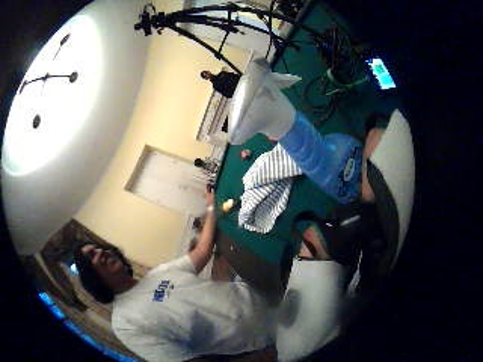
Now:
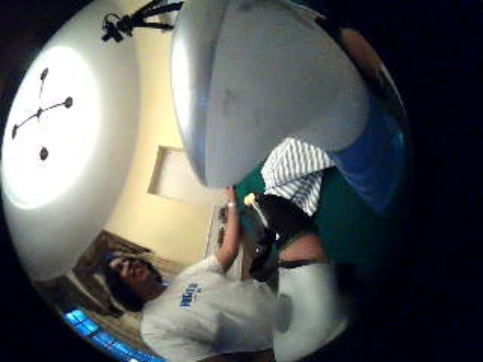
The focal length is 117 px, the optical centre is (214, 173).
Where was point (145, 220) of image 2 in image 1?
[117, 217]
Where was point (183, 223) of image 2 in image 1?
[155, 227]
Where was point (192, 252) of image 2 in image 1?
[161, 256]
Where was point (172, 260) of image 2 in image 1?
[139, 262]
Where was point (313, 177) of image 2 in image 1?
[284, 183]
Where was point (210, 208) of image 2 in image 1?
[185, 216]
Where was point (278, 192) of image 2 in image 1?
[255, 193]
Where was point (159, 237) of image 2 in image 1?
[129, 236]
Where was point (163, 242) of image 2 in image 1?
[133, 241]
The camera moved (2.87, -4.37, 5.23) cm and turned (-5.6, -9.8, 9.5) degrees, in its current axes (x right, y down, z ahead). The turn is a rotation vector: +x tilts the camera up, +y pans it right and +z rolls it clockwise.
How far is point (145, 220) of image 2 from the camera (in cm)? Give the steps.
In image 1: (117, 217)
Lens distortion: too large to triangulate
Depth by eye ≈ 251.3 cm
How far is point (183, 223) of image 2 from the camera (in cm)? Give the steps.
In image 1: (155, 227)
Lens distortion: too large to triangulate
Depth by eye ≈ 256.5 cm
